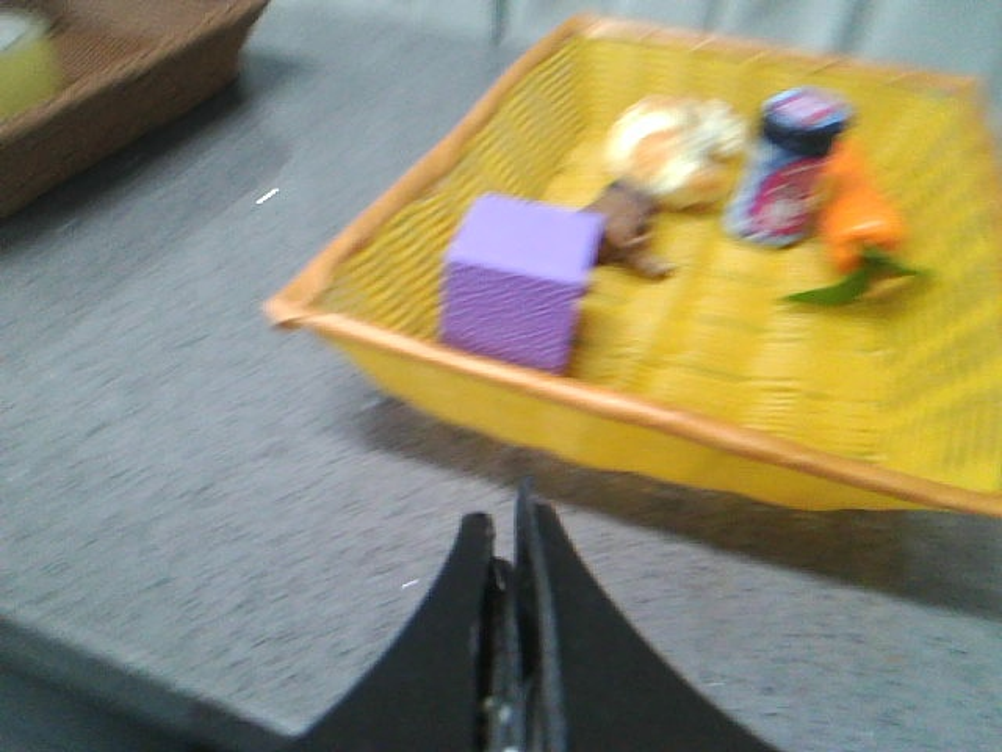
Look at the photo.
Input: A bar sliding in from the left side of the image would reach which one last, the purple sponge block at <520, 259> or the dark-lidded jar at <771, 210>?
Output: The dark-lidded jar
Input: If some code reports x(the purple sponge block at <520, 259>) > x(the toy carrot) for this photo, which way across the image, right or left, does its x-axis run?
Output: Left
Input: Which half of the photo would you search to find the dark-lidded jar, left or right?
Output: Right
